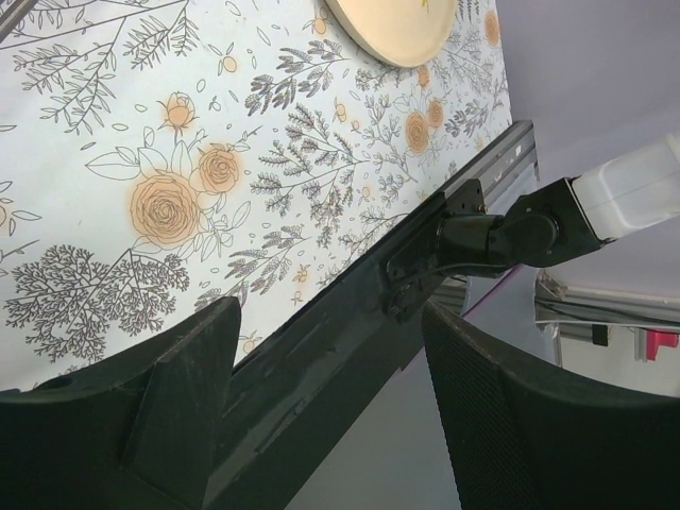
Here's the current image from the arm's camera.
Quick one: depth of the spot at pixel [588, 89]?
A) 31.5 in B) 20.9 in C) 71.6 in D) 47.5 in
B
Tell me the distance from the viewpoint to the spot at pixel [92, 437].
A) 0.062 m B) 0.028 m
A
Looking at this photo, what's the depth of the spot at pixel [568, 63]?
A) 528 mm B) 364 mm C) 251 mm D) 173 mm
A
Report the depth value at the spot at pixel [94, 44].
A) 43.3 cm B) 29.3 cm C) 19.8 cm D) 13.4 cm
C
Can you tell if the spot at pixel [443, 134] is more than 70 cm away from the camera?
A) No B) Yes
A
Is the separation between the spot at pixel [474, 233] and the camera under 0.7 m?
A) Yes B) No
A
